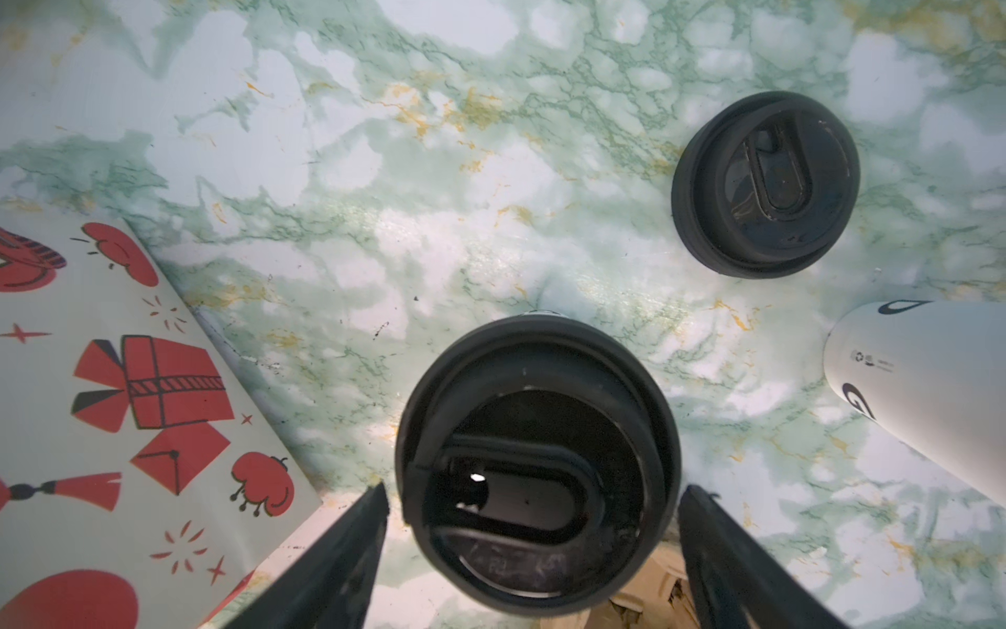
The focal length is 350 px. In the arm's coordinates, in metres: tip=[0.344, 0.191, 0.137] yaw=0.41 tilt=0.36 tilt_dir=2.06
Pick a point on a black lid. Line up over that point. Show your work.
Black lid: pixel (766, 175)
Going straight down, the gripper lands at: (527, 502)
Offset right in the image ~ 0.113 m
Offset up in the image ~ 0.100 m
Image right, in the arm's axes = (cos(yaw), sin(yaw)) = (cos(0.41), sin(0.41)) = (0.917, 0.399)
Image up, in the arm's axes = (-sin(yaw), cos(yaw)) = (-0.399, 0.917)
Move = offset right * image right + offset up * image up = 0.113 * (0.917, 0.399) + 0.100 * (-0.399, 0.917) = (0.064, 0.137) m
New position = tip + move = (0.344, 0.191) + (0.064, 0.137) = (0.408, 0.328) m
Length of the move = sqrt(0.064**2 + 0.137**2) = 0.151 m
Lined up before the move (within 0.02 m)? 0.151 >= 0.02, so no
